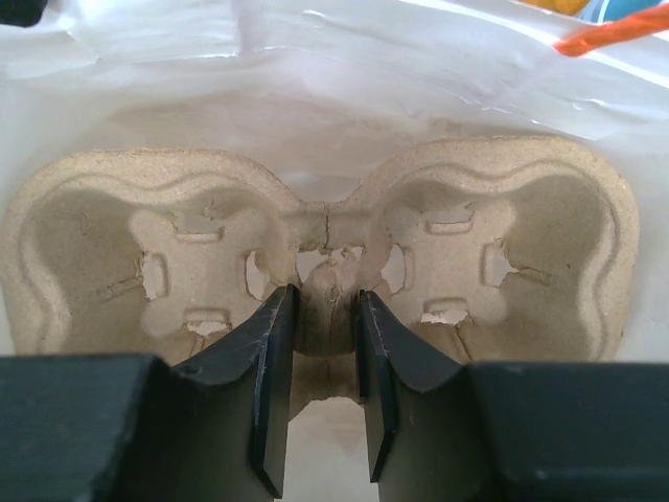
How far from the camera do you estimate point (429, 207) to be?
0.153 metres

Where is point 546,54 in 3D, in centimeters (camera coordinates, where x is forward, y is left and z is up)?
(18.8, -9.7, 9.1)

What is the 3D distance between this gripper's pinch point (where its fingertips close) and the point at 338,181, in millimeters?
71

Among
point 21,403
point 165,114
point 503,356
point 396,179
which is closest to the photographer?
point 21,403

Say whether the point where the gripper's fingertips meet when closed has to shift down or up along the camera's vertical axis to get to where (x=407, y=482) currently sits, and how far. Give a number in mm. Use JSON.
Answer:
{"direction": "down", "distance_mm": 23}

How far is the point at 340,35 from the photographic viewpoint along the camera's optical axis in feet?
0.597

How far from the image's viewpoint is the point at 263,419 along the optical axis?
3.30 inches

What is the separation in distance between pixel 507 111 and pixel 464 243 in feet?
0.250

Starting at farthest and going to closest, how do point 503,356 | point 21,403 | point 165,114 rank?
point 165,114 > point 503,356 > point 21,403

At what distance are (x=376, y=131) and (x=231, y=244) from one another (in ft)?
0.285

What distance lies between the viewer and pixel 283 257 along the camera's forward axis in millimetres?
133

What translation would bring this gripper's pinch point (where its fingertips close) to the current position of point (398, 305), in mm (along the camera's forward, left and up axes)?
(23, -29, -5)

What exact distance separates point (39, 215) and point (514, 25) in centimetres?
20.2

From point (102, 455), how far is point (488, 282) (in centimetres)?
16.1

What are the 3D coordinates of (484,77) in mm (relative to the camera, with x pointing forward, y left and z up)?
(191, -70, 81)

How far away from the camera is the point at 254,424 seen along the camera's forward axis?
75 millimetres

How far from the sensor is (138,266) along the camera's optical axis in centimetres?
16.3

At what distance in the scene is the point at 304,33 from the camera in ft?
0.596

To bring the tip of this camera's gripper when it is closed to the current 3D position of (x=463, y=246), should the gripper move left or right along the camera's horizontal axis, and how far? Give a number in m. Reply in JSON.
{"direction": "right", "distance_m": 0.055}

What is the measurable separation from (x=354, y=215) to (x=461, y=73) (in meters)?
0.110

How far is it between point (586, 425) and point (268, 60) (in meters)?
0.186

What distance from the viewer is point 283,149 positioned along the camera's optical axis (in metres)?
0.194

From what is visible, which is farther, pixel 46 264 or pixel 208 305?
pixel 208 305

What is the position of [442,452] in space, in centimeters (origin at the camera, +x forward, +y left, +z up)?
(5.2, -1.4, -2.6)

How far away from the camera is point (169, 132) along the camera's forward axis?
0.603 ft

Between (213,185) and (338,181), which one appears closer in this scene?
(213,185)

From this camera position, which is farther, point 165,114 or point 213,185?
point 165,114
